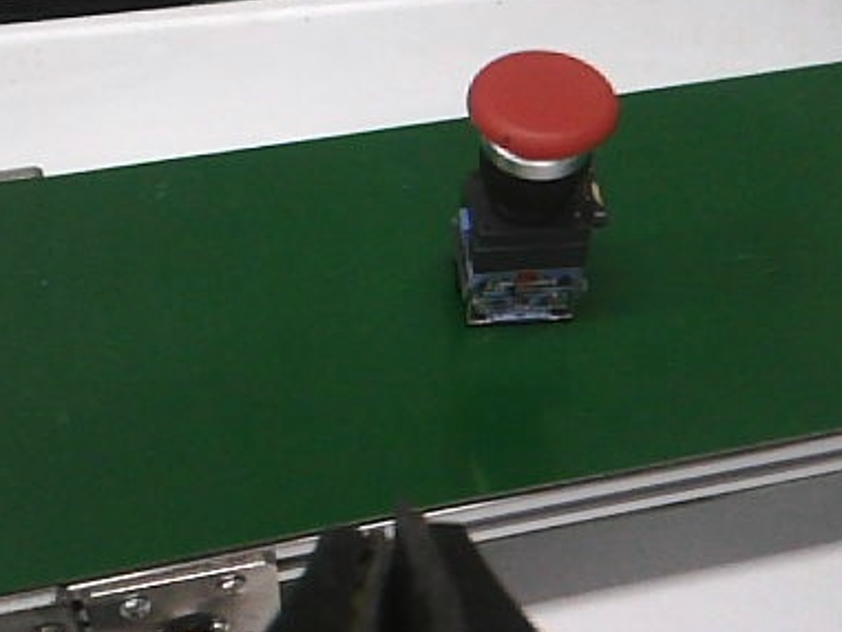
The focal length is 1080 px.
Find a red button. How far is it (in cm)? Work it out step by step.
Location: (544, 104)
Edges: (469, 106), (619, 106)
Size in pixels = 619 - 469 = 150 px
Actual size ~ 3.6 cm
Distance from the camera = focal length * actual size / size in pixels = 1080 * 3.6 / 150 = 25.9 cm
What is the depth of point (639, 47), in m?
0.52
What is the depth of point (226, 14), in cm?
52.8
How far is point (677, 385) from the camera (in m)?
0.31
